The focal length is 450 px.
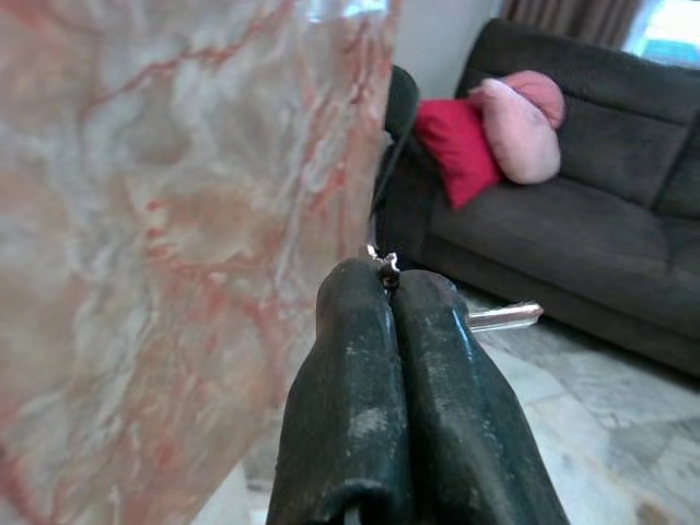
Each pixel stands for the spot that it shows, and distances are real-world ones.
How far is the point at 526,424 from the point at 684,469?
133.1 cm

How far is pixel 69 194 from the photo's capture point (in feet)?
0.920

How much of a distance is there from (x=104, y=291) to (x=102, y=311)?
0.052 feet

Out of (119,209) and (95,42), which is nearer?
(95,42)

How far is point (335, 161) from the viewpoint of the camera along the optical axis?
659mm

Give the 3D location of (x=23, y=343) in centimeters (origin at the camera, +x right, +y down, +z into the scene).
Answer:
(-21.0, 5.4, 28.3)

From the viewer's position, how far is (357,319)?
0.069m

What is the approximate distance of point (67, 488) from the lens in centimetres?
35.3

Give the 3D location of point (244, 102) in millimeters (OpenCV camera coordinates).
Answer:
(-102, -148, 418)

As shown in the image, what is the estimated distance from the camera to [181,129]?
353mm

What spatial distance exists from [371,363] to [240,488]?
94.0cm

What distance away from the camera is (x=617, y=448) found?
107.0cm

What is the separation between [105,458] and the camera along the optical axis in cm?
38.4

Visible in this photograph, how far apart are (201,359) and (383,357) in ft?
1.516

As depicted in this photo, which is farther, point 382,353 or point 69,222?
point 69,222

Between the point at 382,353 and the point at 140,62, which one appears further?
the point at 140,62

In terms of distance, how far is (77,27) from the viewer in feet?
0.838
